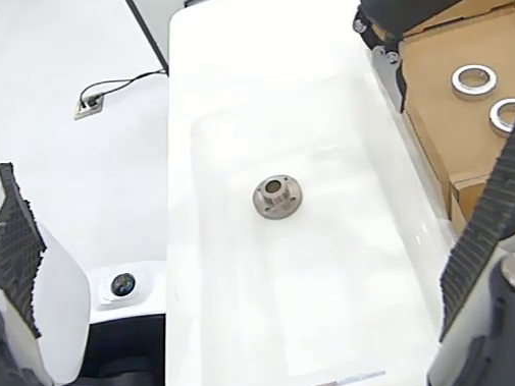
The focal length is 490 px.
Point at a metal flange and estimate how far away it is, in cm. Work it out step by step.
Pixel: (277, 196)
Edge pixels: (255, 208), (299, 186)
Size in the image = √((299 − 255)² + (208 − 186)²) = 49 px
True size ≈ 5.5 cm
Depth = focal length × true size ÷ size in the image = 490 × 5.5 ÷ 49 = 55.0 cm
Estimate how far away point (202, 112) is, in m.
0.691
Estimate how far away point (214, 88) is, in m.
0.719
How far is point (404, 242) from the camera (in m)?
0.479
